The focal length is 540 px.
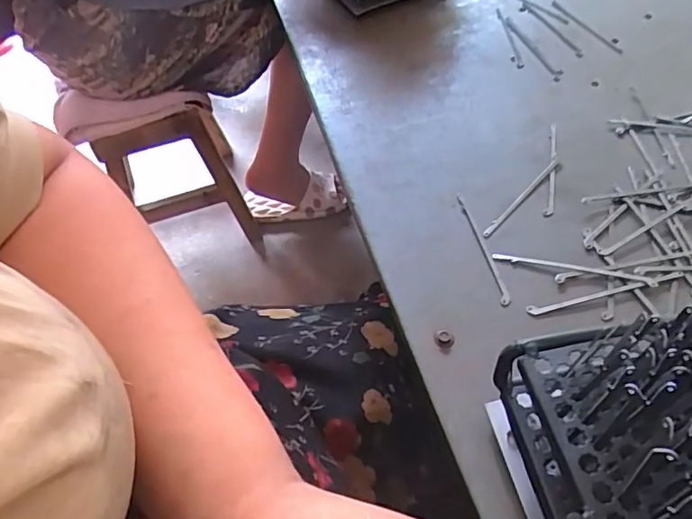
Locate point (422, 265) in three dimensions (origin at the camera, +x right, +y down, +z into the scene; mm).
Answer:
(59, 5, 416)

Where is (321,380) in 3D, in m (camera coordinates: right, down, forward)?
(-0.019, 0.092, 0.410)

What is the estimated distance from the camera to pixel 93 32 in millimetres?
707

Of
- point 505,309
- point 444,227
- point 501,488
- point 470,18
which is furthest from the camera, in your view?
point 470,18

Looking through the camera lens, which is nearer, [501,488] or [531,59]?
[501,488]

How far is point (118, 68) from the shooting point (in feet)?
2.447

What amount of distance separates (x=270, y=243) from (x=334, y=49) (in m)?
0.551

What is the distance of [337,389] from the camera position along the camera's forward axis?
409 millimetres

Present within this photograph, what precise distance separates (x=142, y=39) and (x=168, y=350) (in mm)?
629

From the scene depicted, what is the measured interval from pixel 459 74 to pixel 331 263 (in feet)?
1.850

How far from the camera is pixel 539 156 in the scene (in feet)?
1.552

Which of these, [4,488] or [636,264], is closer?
[4,488]

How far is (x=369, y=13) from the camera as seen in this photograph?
625 mm

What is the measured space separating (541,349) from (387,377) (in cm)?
18.6

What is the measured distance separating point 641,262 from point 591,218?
0.171 ft

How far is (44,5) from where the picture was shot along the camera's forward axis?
681 mm

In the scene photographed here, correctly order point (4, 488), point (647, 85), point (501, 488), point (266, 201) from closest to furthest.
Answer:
point (4, 488), point (501, 488), point (647, 85), point (266, 201)

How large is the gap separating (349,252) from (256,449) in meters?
0.848

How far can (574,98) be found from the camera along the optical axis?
0.525 meters

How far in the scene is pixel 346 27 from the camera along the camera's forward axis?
2.039ft

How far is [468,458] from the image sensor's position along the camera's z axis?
320mm

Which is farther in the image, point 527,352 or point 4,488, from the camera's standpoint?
point 527,352

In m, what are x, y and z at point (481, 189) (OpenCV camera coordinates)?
(0.114, -0.059, 0.456)
